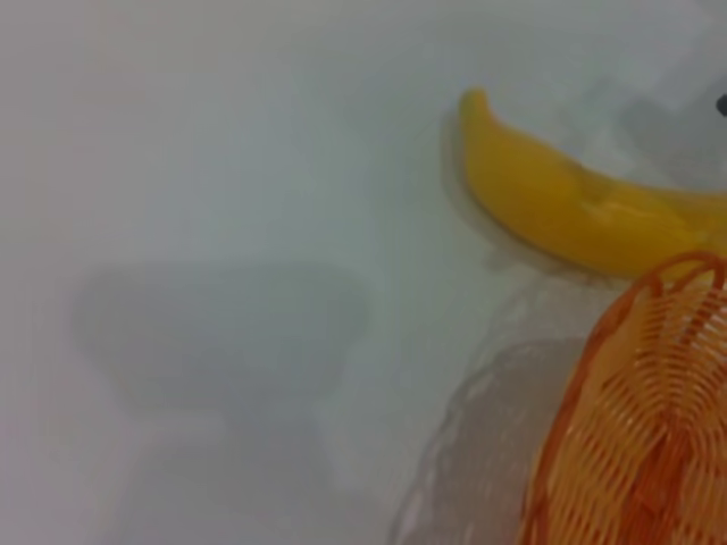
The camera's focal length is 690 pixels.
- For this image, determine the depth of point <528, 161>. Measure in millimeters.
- 316 mm
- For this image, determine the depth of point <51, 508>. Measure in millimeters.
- 233 mm
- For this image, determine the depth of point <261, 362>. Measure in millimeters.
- 277 mm
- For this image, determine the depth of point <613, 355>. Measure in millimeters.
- 267 mm
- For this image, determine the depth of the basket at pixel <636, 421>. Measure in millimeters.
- 267 mm
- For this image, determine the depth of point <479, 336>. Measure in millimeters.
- 306 mm
